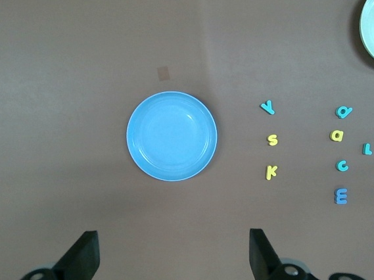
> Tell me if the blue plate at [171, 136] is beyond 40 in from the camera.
No.
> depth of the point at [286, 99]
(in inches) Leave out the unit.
22
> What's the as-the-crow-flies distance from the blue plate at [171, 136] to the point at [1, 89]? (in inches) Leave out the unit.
16
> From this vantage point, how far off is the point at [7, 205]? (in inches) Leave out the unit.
24
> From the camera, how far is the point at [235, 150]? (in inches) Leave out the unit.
23
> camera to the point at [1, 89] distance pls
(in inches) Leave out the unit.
23
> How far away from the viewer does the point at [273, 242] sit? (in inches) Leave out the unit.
24
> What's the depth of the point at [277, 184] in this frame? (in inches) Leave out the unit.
23
